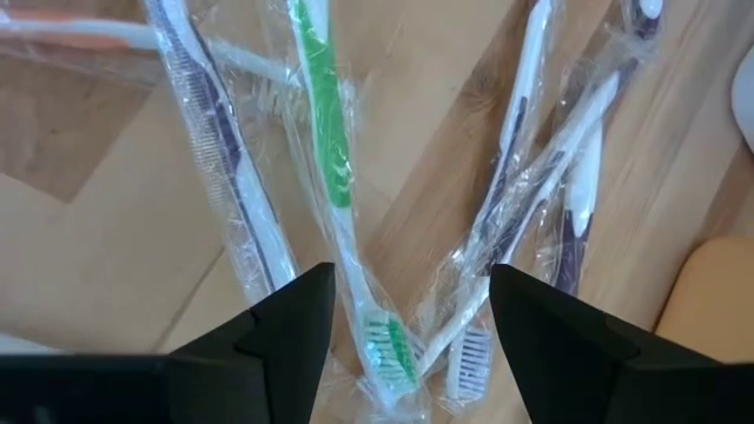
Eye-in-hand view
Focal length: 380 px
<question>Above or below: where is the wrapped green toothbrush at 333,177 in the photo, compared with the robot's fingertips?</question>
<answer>above</answer>
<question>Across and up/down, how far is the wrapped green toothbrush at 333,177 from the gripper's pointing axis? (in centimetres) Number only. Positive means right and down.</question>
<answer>[-2.5, -2.1]</answer>
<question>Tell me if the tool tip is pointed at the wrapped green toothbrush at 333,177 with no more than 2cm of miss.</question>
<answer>no</answer>
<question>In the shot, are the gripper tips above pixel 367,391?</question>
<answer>yes</answer>
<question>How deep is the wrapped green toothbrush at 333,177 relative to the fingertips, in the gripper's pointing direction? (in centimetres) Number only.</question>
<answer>3.2</answer>
